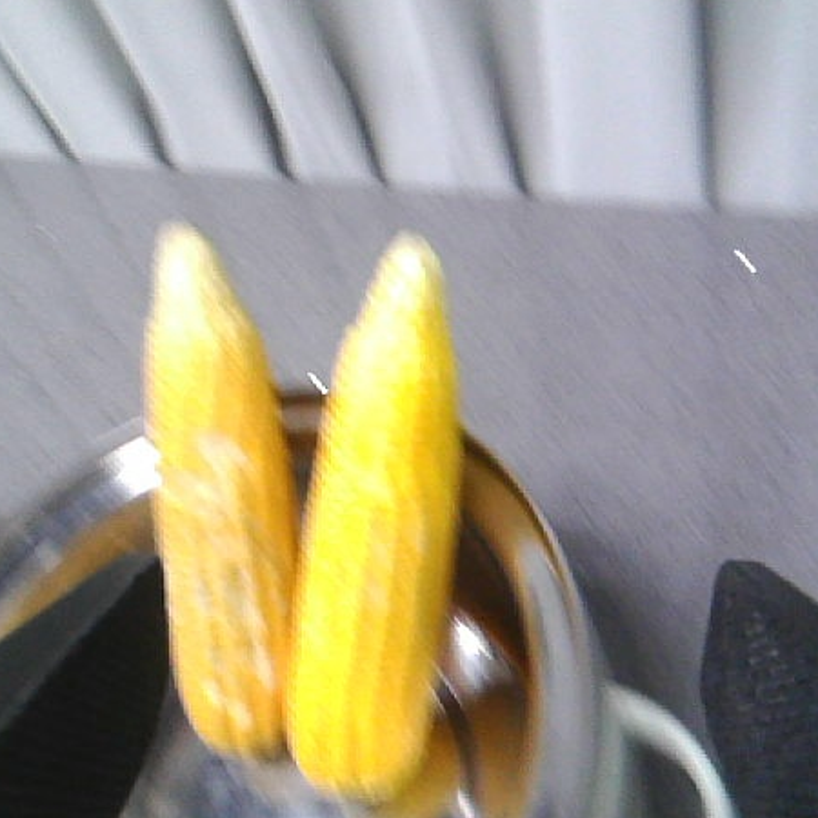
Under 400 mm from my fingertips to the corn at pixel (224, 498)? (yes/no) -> yes
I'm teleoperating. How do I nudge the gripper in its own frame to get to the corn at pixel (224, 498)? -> left by 75 mm, down by 74 mm, forward by 178 mm
